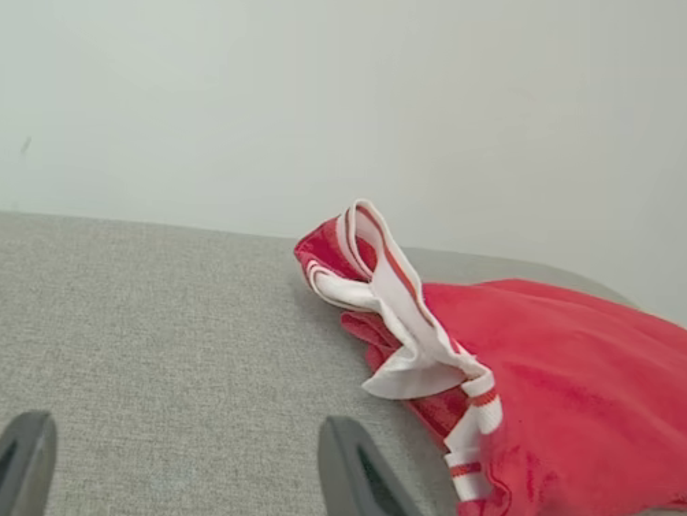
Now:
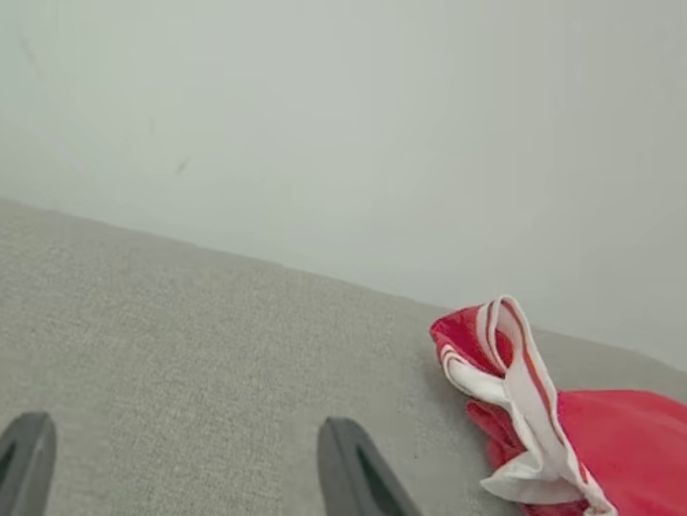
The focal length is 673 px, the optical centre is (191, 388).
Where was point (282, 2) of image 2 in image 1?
out of view
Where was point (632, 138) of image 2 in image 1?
[462, 51]
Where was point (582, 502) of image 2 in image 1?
[460, 380]
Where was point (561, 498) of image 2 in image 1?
[443, 386]
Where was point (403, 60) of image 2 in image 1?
out of view
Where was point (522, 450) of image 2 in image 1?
[397, 346]
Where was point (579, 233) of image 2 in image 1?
[428, 153]
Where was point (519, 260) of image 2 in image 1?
[376, 189]
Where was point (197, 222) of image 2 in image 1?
[49, 196]
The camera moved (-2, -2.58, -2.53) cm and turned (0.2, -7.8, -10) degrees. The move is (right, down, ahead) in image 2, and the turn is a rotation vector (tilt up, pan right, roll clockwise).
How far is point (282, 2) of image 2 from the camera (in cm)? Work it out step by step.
Match in image 1: out of view, so can't triangulate
Depth ≈ 55.7 cm
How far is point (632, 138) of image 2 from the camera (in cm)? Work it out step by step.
Match in image 1: (462, 51)
Lens distortion: too large to triangulate
Depth ≈ 56.5 cm
